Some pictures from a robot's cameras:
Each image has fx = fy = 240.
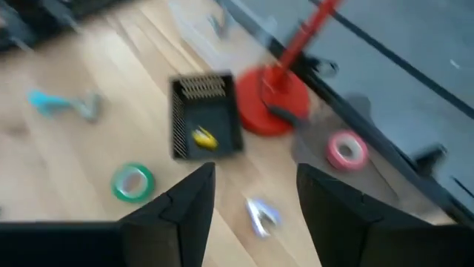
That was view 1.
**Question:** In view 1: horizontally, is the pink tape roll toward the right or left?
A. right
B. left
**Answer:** A

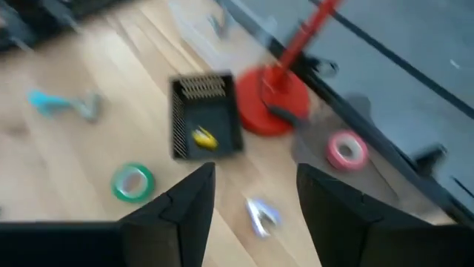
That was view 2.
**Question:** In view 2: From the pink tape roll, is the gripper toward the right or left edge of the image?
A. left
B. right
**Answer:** A

